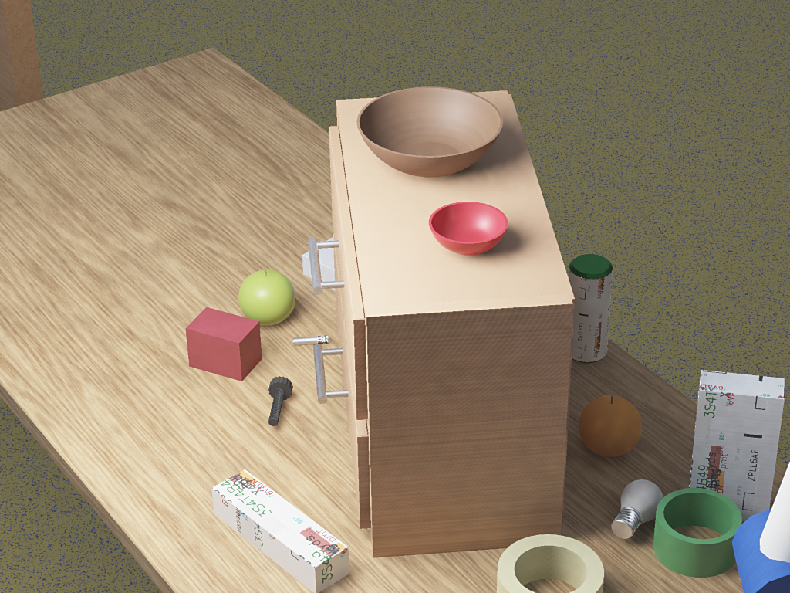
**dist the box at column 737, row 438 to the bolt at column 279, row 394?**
approximately 0.56 m

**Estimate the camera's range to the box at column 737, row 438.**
approximately 1.93 m

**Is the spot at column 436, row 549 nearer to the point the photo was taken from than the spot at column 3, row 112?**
yes

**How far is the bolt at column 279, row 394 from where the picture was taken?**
approximately 2.17 m

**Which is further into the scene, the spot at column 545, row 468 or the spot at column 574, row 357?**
the spot at column 574, row 357

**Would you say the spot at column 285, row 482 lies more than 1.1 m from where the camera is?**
yes

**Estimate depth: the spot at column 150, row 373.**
approximately 2.24 m

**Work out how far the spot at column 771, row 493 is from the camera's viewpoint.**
approximately 1.96 m

